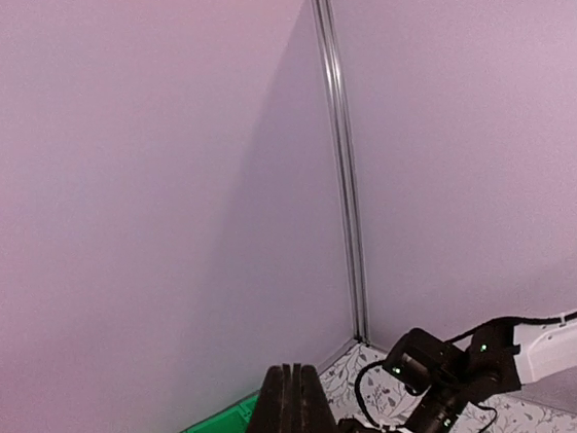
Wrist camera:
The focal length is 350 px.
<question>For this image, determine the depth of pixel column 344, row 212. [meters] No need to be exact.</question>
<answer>0.82 meters</answer>
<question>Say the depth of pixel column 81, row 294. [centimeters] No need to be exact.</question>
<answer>45 centimeters</answer>
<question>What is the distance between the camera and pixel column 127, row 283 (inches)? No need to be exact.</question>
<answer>19 inches</answer>
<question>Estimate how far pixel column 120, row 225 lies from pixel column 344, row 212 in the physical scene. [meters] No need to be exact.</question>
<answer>0.51 meters</answer>
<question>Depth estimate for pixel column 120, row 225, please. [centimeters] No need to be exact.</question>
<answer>48 centimeters</answer>
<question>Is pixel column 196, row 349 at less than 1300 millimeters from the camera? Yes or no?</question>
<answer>yes</answer>
